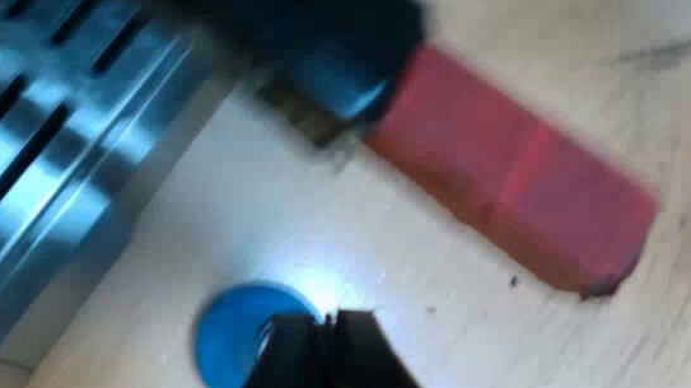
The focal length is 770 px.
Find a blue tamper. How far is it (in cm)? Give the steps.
Location: (228, 341)
Opposite edges: (199, 373), (284, 286)
Apparent size = sqrt((284 - 199)**2 + (373 - 286)**2) = 122 px
True size ~ 4.5 cm
Depth = focal length * true size / apparent size = 770 * 4.5 / 122 = 28.4 cm
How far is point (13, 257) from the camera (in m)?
0.234
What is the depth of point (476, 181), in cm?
11.9
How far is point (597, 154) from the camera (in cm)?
12.4
